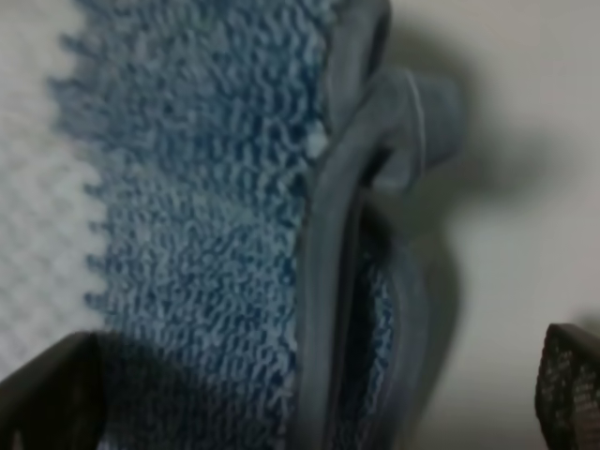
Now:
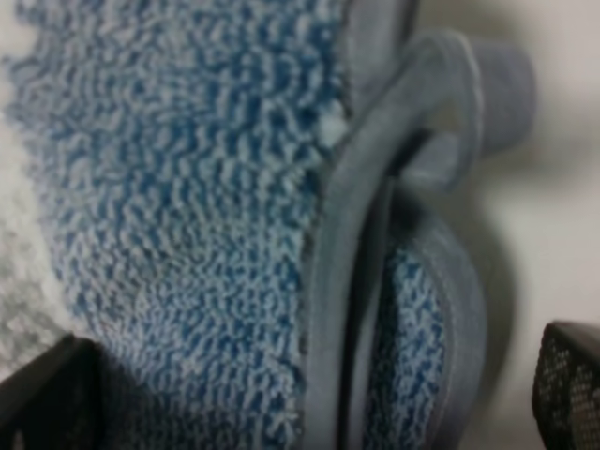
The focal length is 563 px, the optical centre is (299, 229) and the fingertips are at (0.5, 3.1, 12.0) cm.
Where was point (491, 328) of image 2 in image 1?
[431, 335]
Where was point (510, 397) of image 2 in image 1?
[443, 404]
